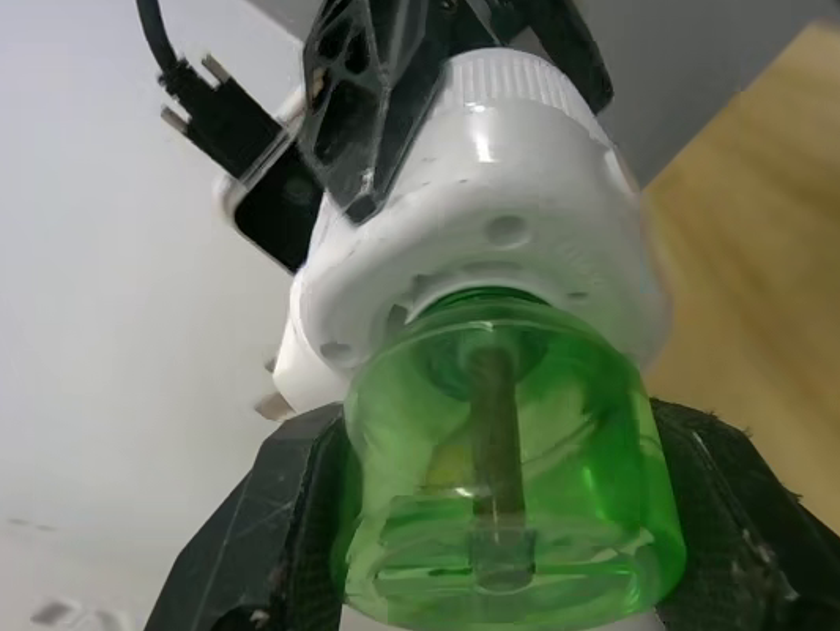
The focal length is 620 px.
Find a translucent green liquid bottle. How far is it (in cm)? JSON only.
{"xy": [509, 511], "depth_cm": 6.8}
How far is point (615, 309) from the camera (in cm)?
8.7
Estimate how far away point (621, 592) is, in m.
0.074
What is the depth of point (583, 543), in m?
0.068
